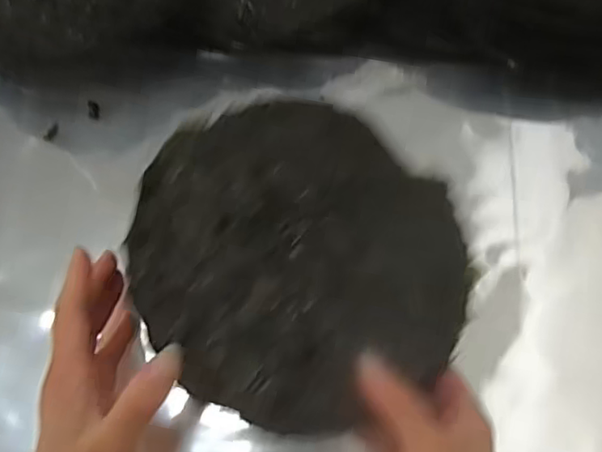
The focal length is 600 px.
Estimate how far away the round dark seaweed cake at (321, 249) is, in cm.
34.5
